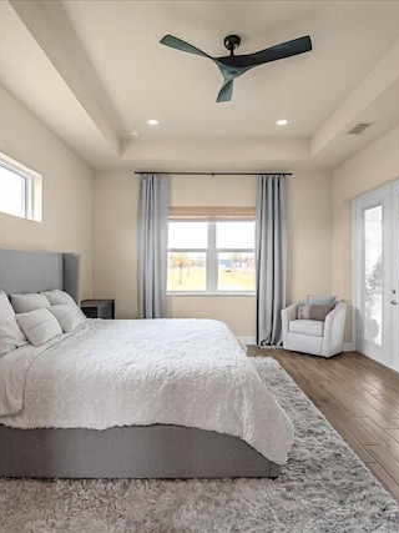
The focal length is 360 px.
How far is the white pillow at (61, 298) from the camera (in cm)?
345.9
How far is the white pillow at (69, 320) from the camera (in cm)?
314.3
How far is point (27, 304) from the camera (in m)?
2.84
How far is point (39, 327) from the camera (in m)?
2.60
